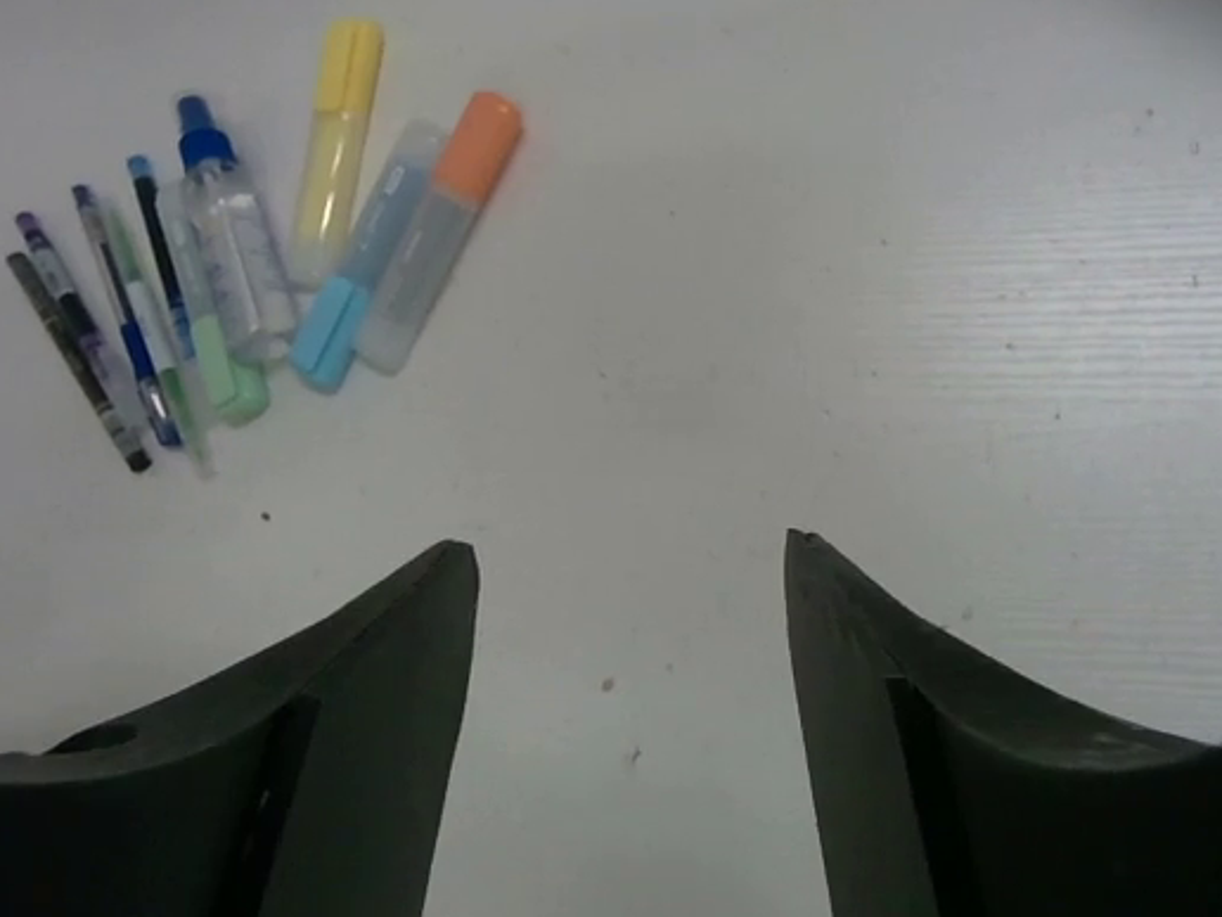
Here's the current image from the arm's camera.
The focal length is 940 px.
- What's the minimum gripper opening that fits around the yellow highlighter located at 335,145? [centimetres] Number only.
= 2.4
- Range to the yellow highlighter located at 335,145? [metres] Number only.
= 0.398
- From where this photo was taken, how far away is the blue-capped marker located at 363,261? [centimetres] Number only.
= 38.5
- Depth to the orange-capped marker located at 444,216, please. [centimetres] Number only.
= 38.8
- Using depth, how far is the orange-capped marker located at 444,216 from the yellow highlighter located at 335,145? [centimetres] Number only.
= 6.0
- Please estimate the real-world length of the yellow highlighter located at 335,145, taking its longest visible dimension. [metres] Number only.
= 0.116
